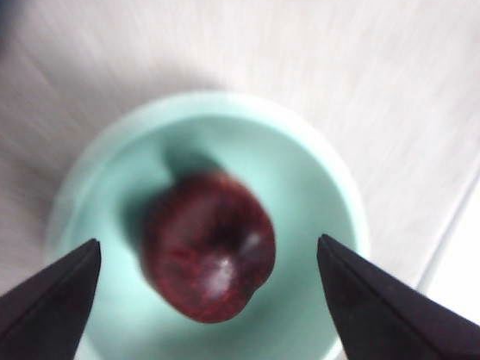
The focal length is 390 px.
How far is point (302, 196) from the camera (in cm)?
16.7
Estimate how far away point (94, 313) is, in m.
0.164
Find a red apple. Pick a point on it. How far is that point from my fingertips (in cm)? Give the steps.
Where the fingertips would meet: pixel (214, 247), depth ≈ 12.3 cm
Red apple: pixel (208, 244), depth ≈ 14.1 cm
Ahead = object depth - fingertip depth = 14.1 - 12.3 = 1.8 cm
Right of the fingertips ≈ -0.2 cm
Down from the fingertips ≈ 0.3 cm
Distance = sqrt(ahead^2 + right^2 + down^2) = sqrt(1.8^2 + (-0.2)^2 + 0.3^2) = 1.8 cm
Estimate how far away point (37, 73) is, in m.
0.188
